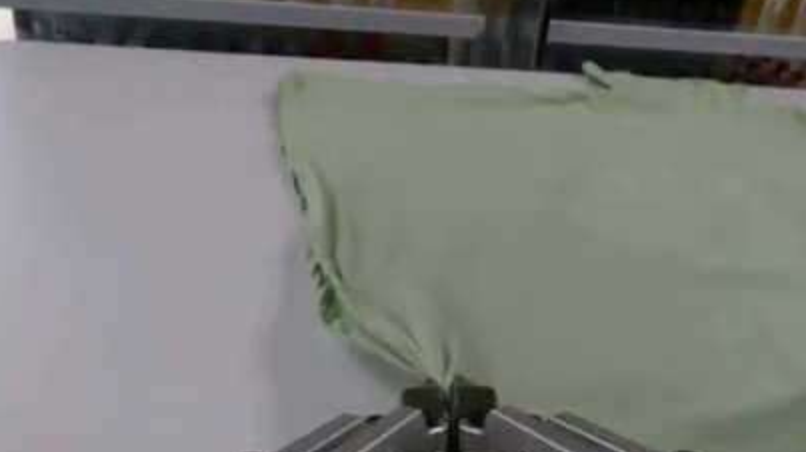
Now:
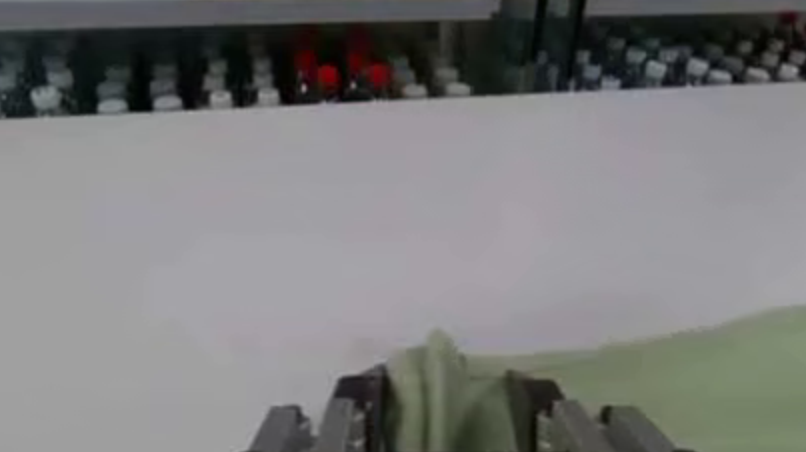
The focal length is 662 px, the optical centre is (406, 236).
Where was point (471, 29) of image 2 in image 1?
[463, 46]
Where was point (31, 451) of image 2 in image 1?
[108, 158]
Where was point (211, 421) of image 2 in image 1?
[194, 160]
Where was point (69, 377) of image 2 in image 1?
[129, 139]
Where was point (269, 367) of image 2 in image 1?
[229, 148]
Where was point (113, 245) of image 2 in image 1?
[159, 98]
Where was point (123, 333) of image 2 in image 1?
[158, 129]
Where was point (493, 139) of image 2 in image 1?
[403, 79]
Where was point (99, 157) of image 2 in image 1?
[158, 63]
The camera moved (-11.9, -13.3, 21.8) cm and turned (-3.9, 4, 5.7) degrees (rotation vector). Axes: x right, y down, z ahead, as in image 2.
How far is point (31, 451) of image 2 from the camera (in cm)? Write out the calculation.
Match in image 1: (108, 158)
Lens distortion: small
Without the rotation = (108, 158) rotated by (3.9, -4, -5.7) degrees = (39, 142)
Shift in y = 142 − 451 = -309 px
Pixels from centre = 142 − 236 = -94 px
Depth = (focal length × move down − pixels from centre × move ahead) ÷ shift = (662 × (-13.3) − (-94) × 21.8) ÷ (-309) = (-8804.6 − (-2049.2)) ÷ (-309) = -6755.4 ÷ (-309) = 21.9 cm
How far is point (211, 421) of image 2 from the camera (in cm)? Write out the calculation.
Match in image 1: (194, 160)
Lens distortion: small
Without the rotation = (194, 160) rotated by (3.9, -4, -5.7) degrees = (130, 136)
Shift in y = 136 − 421 = -285 px
Pixels from centre = 136 − 236 = -100 px
Depth = (focal length × move down − pixels from centre × move ahead) ÷ shift = (662 × (-13.3) − (-100) × 21.8) ÷ (-285) = (-8804.6 − (-2180)) ÷ (-285) = -6624.6 ÷ (-285) = 23.2 cm
